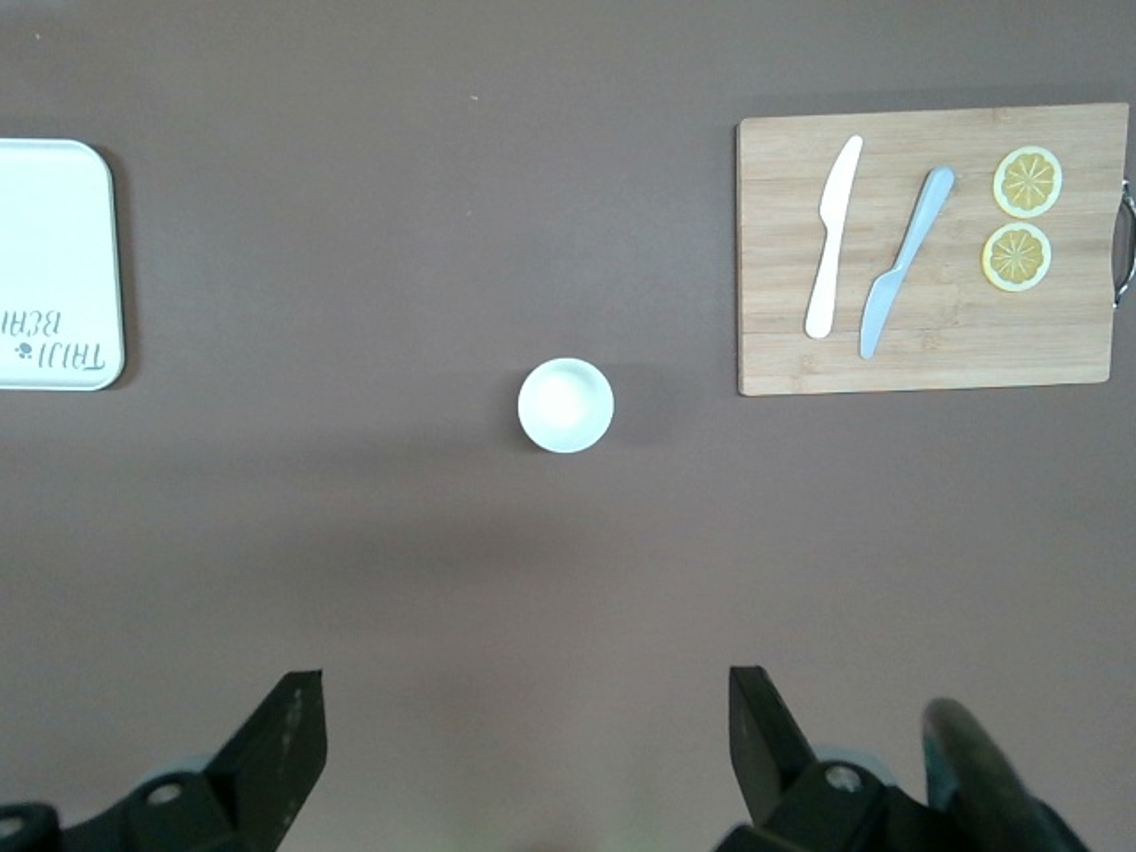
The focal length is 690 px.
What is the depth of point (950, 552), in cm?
64.3
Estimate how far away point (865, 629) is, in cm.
65.5
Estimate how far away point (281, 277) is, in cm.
61.9
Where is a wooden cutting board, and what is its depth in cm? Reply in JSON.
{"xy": [955, 332], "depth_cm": 60.5}
